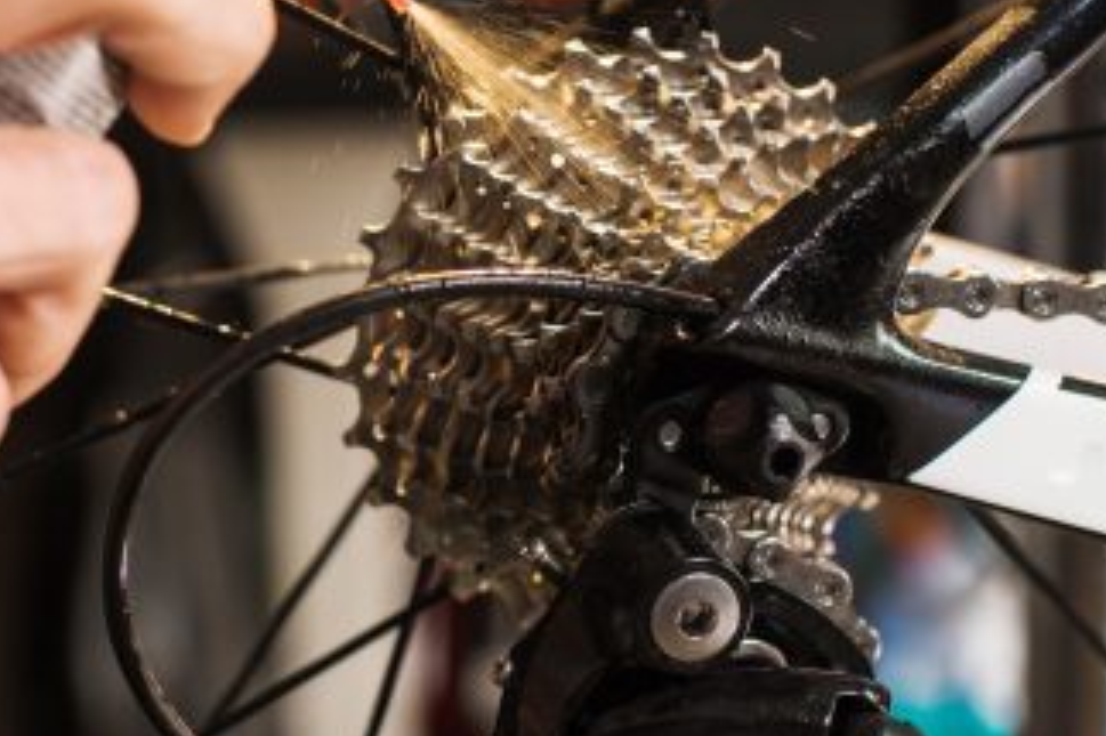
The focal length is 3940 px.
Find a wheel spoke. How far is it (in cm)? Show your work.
Pixel: (244, 275)
Endpoints: (118, 285), (371, 261)
Apparent size = √((371 − 118)² + (285 − 261)²) = 254 px
Real size ≈ 5.3 cm
Depth = focal length × real size / apparent size = 3940 × 5.3 / 254 = 82.2 cm
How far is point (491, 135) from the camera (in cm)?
72.6
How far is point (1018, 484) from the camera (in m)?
0.68
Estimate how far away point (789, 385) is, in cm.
66.7
